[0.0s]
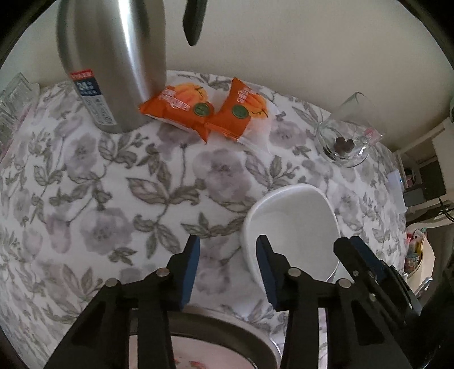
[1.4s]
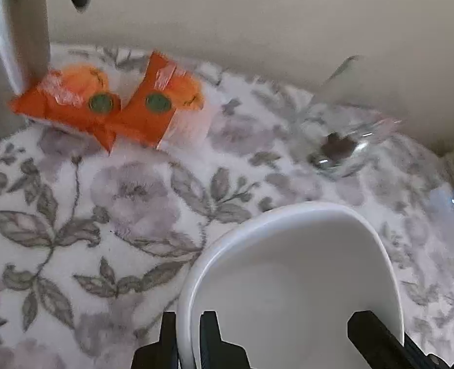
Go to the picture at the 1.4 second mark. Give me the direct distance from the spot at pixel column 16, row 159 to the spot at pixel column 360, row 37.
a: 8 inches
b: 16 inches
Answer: b
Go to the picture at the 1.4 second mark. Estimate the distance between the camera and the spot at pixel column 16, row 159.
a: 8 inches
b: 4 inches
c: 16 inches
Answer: a
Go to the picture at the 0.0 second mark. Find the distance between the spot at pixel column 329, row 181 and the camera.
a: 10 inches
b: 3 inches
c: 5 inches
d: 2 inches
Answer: a
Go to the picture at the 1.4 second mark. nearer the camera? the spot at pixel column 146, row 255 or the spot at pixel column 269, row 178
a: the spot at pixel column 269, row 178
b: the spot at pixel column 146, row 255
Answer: b
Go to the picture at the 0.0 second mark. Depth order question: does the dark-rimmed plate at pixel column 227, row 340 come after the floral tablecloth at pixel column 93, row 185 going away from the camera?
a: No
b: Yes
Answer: a
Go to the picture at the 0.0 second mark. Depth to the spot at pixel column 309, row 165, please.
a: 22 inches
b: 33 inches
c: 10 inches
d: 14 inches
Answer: c
